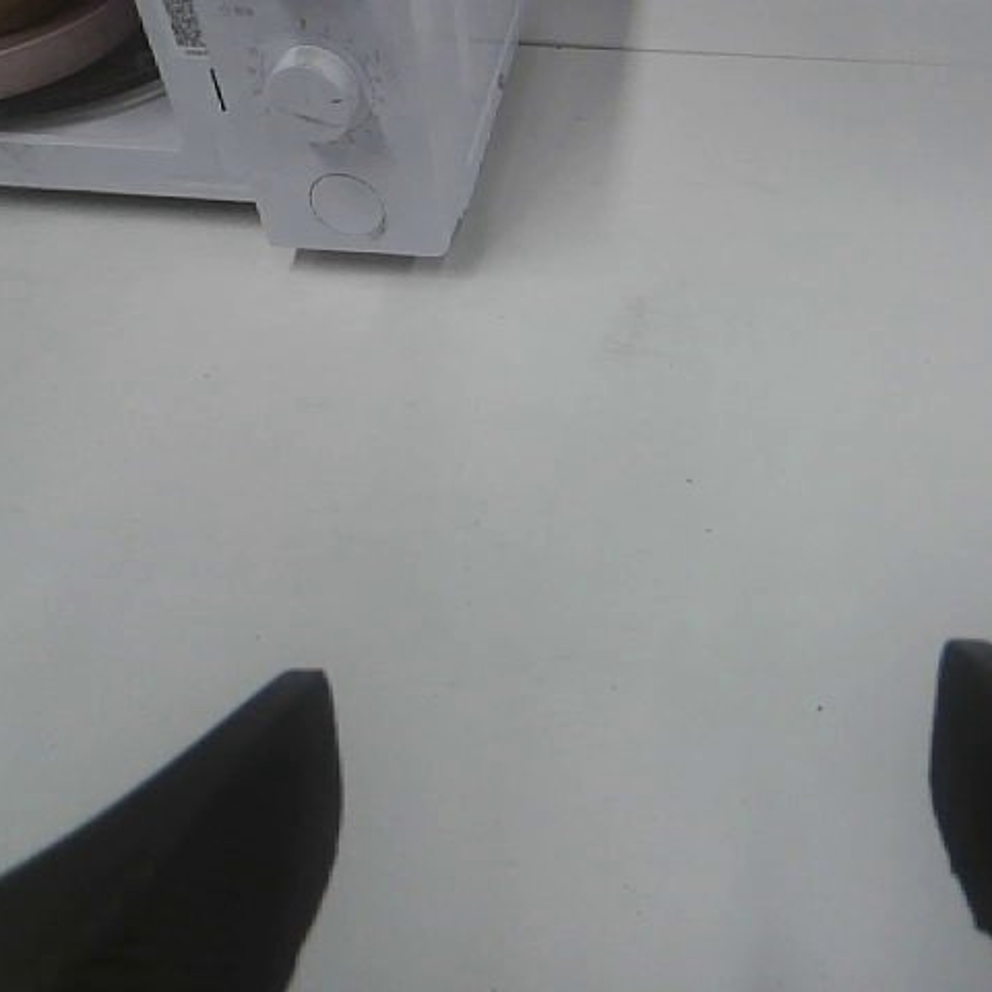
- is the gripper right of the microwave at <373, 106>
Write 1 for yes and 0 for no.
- 1
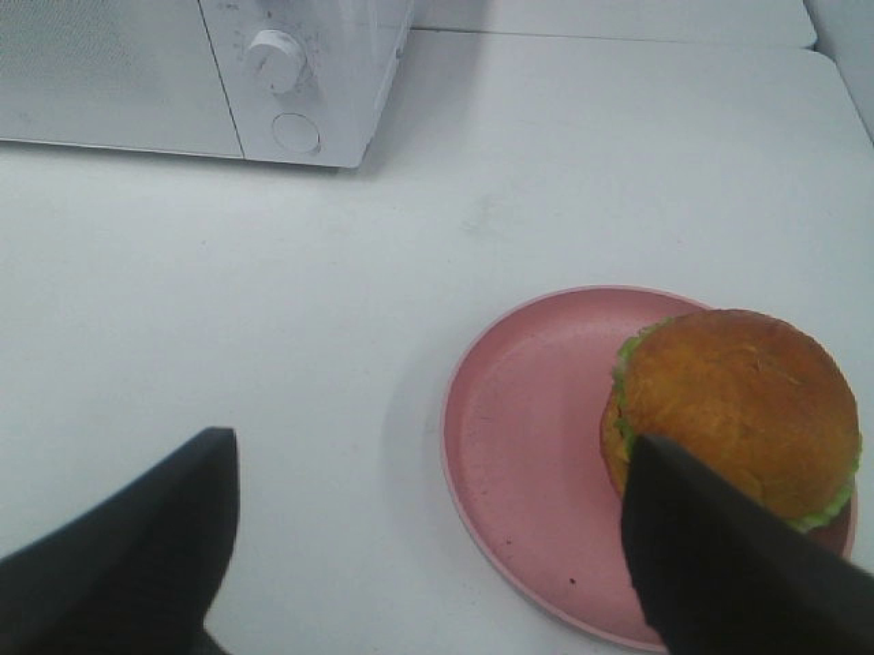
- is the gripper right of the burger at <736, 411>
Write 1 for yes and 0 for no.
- 0
